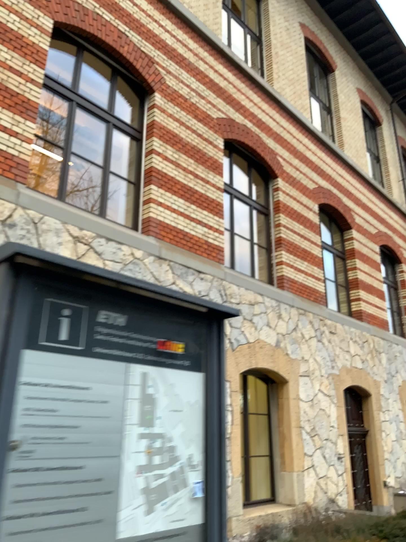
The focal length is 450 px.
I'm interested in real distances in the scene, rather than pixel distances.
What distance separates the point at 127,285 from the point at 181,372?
47 centimetres

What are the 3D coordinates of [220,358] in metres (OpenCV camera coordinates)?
(0.08, 0.42, 2.07)

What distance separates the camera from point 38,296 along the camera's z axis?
150 centimetres

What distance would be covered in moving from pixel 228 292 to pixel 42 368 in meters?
1.02

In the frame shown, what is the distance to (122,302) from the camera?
70.2 inches

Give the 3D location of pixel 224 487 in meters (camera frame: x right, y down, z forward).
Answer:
(0.09, 0.92, 1.88)

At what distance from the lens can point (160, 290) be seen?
1.83 m

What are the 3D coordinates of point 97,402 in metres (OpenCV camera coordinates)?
(-0.37, 0.48, 1.59)

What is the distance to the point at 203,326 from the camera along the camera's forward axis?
2.08m

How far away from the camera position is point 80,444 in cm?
150

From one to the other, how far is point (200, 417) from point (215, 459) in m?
0.18

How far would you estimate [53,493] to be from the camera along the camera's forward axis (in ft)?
4.57

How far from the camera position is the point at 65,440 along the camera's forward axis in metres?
1.47

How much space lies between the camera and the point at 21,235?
180 inches

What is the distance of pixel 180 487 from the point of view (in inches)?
69.7
